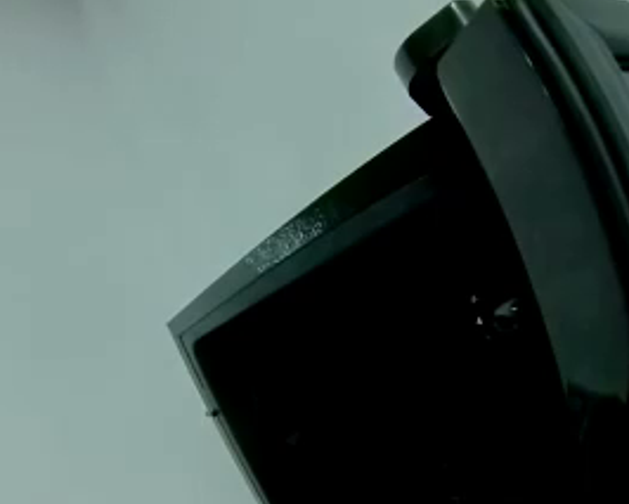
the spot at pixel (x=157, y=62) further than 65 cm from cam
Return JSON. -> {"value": true}
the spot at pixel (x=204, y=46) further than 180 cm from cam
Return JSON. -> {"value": false}
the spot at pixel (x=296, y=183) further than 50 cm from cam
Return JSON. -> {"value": true}
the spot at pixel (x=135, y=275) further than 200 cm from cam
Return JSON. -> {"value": false}
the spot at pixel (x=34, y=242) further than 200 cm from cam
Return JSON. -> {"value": false}
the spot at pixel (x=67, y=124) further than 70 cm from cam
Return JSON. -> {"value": true}
